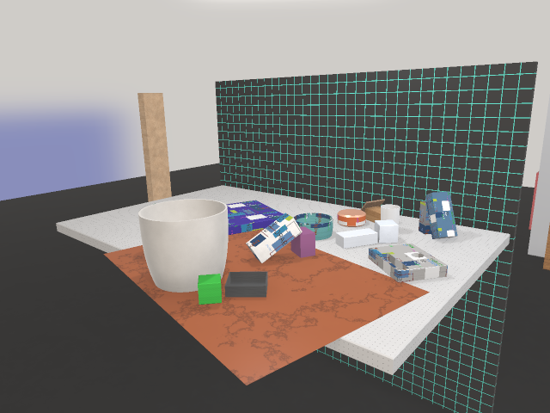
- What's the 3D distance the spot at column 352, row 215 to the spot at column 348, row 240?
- ~184 mm
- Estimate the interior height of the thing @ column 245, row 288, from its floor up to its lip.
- ~22 mm
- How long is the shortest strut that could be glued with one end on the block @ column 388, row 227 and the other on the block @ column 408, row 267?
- ~78 mm
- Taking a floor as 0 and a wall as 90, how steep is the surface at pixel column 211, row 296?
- ~90°
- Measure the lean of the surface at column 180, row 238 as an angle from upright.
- ~1°
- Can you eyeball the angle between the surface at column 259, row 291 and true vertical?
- ~0°
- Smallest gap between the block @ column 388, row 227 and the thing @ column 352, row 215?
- ~99 mm
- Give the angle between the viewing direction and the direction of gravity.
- ~75°
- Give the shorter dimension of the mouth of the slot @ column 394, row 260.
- ~22 mm
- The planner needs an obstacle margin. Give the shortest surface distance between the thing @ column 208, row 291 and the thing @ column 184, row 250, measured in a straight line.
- ~10 mm
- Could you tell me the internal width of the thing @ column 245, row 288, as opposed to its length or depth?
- ~66 mm
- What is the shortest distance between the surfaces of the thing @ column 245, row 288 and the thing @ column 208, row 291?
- ~7 mm
